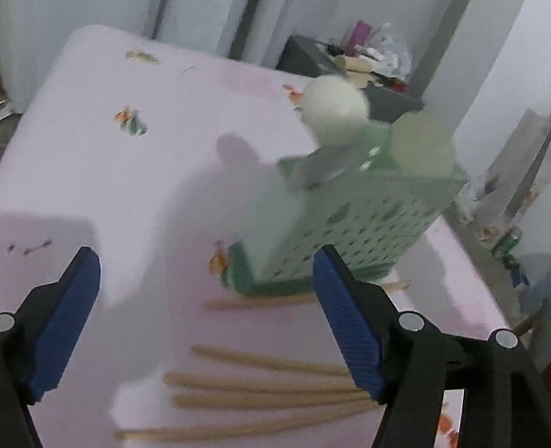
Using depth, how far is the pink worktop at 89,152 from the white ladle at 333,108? 240 mm
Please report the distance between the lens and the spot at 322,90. 266 mm
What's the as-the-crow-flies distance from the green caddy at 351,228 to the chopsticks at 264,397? 138 mm
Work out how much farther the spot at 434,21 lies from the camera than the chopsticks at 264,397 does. 1157 mm
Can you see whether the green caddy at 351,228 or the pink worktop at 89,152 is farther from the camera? The pink worktop
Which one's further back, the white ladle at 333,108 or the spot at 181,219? The spot at 181,219
